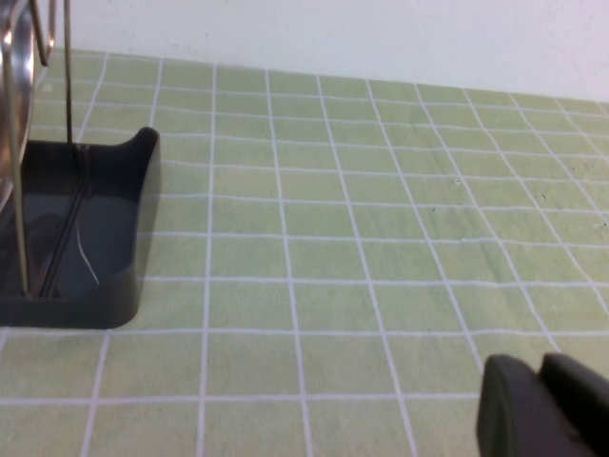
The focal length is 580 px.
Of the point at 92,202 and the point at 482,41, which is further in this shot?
the point at 482,41

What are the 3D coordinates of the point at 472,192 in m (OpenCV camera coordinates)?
(0.141, -0.040, 0.481)

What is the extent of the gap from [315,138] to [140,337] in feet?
0.844

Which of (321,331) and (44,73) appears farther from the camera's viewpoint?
(44,73)

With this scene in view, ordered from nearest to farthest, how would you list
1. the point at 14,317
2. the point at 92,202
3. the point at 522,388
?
the point at 522,388
the point at 14,317
the point at 92,202

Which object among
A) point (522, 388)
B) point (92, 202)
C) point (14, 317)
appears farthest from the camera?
point (92, 202)

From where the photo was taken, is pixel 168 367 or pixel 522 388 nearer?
pixel 522 388

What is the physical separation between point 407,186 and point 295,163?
0.094 m

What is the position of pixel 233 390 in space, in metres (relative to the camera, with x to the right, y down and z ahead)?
(-0.036, 0.078, 0.303)

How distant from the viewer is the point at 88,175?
407 mm

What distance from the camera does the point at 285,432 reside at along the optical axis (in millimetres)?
290

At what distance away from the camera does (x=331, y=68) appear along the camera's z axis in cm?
60.1

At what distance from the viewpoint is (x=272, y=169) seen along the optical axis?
461mm

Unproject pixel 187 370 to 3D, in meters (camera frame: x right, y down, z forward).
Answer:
(-0.061, 0.069, 0.307)

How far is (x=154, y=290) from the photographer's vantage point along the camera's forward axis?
0.346m

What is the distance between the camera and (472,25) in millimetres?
585

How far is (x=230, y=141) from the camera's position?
1.586 feet

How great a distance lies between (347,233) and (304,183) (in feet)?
0.211

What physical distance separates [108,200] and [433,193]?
0.824 ft

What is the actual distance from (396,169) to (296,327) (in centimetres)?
20.3

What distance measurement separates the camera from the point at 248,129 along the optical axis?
1.647ft

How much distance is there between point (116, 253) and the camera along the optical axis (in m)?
0.365

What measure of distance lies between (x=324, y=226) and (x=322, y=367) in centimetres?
12.5
